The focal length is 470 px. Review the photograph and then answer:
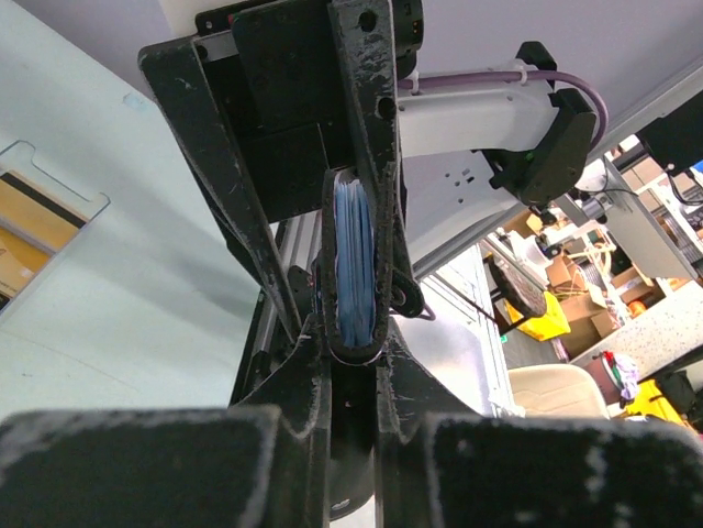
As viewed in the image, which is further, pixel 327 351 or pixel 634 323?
pixel 634 323

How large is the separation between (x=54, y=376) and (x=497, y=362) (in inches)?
33.49

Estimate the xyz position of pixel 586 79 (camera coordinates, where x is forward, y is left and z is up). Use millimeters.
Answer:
(716, -362, 284)

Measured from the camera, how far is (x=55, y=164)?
53.7cm

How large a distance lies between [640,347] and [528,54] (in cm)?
395.7

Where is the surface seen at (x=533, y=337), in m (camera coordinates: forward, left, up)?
(3.398, -1.324, -0.531)

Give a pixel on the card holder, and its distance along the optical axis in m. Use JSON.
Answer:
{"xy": [354, 253], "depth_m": 0.117}

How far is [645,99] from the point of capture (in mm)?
724

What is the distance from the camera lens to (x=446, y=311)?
0.99 metres

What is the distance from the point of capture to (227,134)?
0.607 ft

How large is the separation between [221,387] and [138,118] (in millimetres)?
406

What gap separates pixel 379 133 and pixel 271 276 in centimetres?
7.2

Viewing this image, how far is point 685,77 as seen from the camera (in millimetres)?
686

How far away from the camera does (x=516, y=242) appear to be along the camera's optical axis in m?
1.49

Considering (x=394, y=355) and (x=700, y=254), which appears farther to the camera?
(x=700, y=254)

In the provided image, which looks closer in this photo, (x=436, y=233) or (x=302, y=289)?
(x=436, y=233)

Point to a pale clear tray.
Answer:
(59, 187)

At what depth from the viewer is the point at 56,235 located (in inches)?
18.16

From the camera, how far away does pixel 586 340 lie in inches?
147.70
